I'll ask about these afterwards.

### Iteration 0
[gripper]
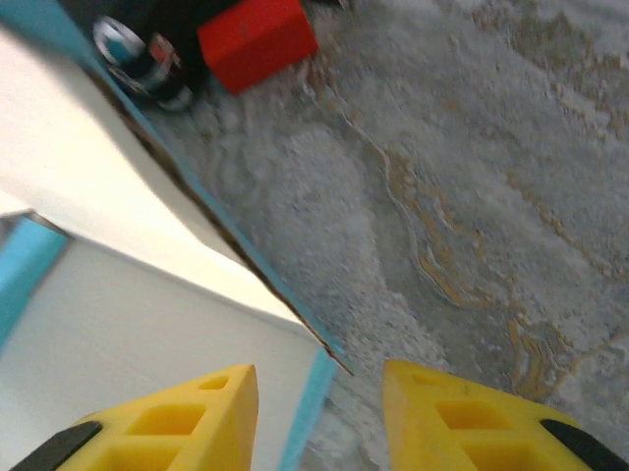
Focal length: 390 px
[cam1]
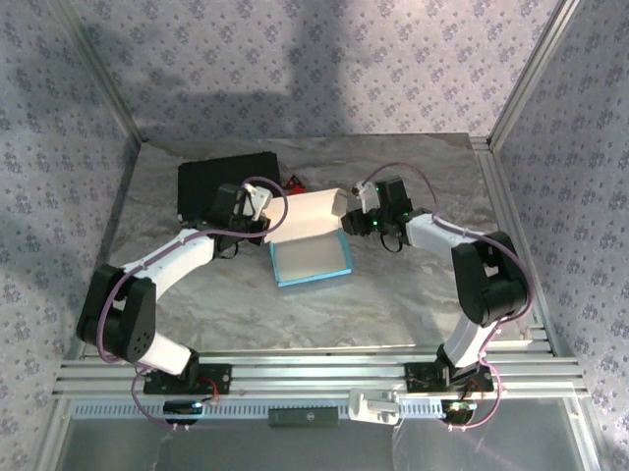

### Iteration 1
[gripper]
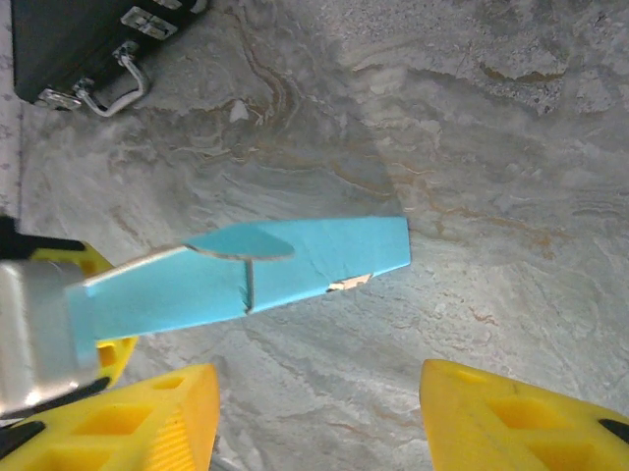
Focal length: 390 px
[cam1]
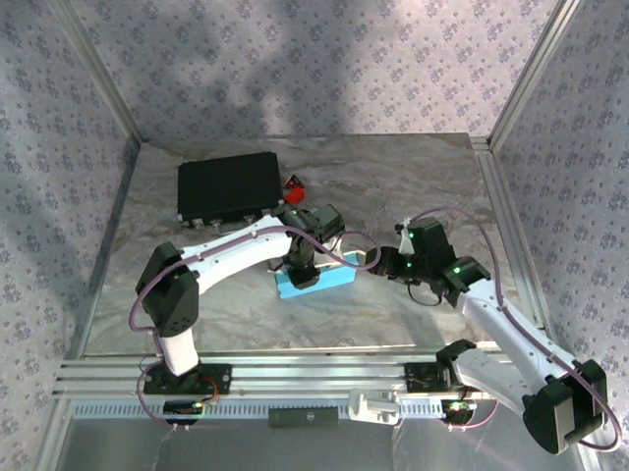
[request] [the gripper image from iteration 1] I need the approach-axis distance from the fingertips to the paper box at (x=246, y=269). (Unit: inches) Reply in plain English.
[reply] The along-axis distance from the fingertips to the paper box at (x=246, y=269) works out to 1.6 inches.
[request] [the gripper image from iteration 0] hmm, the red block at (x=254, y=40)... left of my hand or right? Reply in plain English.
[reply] To bring the tool in line with the red block at (x=254, y=40), nudge it left.
